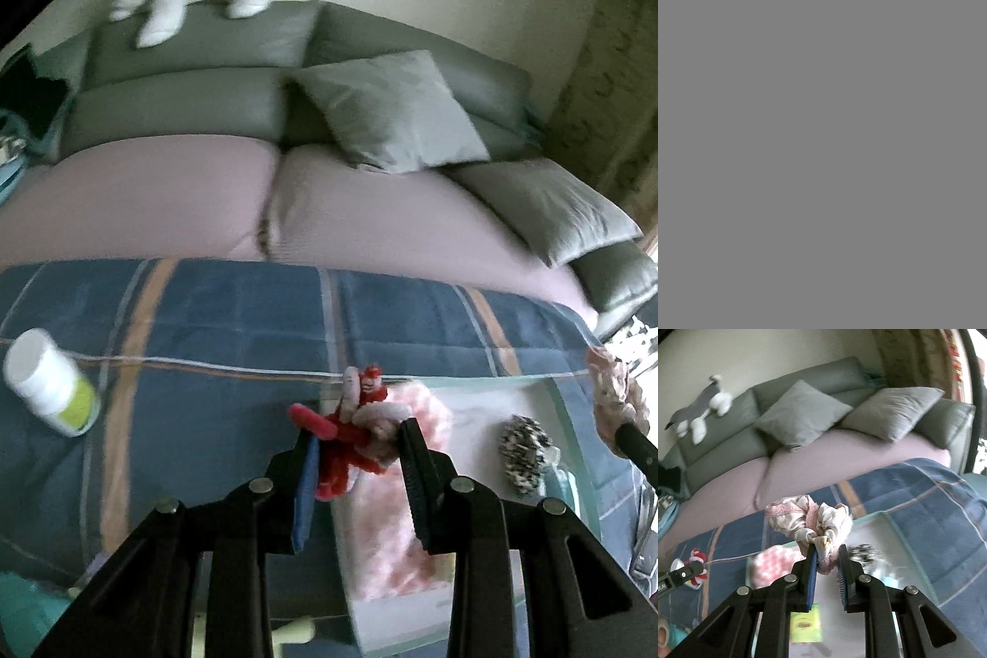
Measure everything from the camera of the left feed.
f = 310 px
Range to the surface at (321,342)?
about 0.309 metres

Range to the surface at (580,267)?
about 0.574 metres

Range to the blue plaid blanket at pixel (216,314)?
about 0.305 metres

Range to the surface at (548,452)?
about 0.235 metres

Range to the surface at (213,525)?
about 0.065 metres

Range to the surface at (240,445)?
about 0.233 metres

